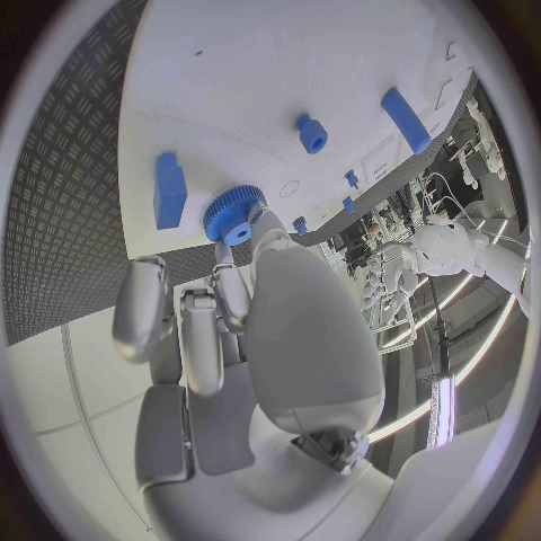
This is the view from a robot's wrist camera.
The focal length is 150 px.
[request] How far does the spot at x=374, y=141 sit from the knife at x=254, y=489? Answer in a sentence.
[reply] I can't answer that: there isn't a knife in the photo.
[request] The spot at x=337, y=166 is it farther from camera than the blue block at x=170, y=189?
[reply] Yes
